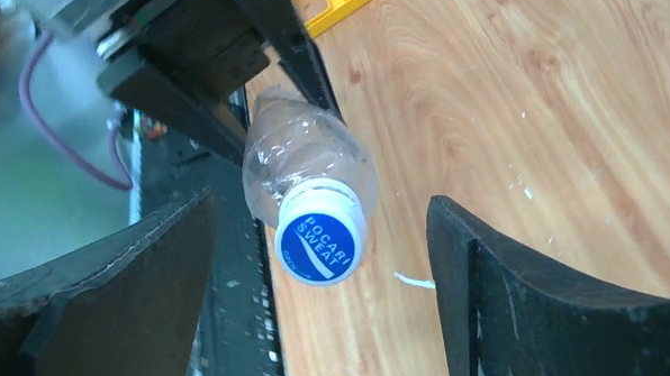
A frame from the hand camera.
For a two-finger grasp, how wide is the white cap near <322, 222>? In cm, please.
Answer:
2.8
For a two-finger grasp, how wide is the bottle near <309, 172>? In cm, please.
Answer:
5.8
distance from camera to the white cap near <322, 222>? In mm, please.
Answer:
156
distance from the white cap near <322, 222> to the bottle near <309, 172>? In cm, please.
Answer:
3.9
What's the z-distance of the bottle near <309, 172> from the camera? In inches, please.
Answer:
7.6
